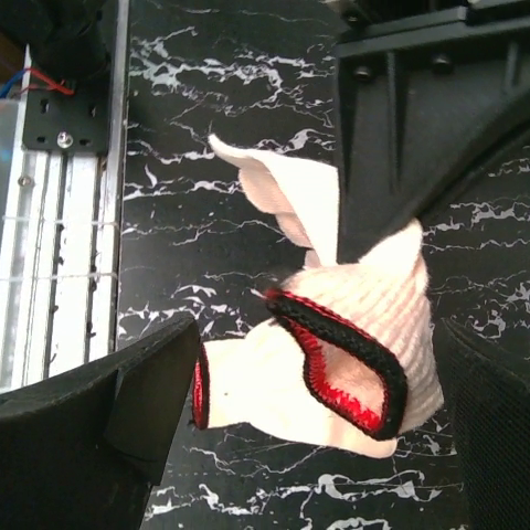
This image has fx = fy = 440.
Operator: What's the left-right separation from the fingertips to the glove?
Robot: right: 0.6 centimetres
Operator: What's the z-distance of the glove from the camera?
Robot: 13.0 centimetres
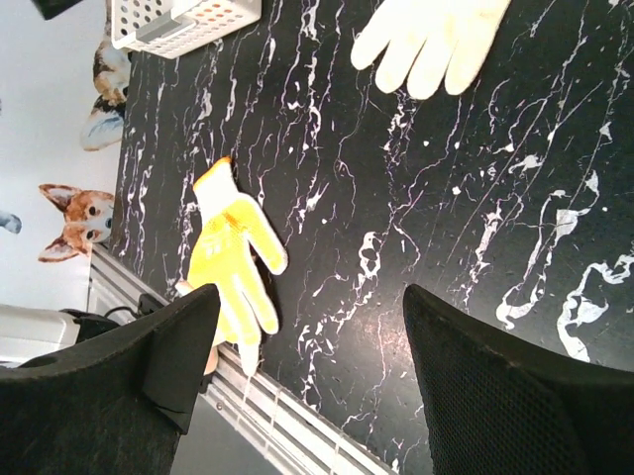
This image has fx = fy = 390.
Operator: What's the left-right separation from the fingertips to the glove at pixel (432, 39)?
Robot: right: 9.6 centimetres
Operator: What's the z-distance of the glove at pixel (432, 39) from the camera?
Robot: 31.6 centimetres
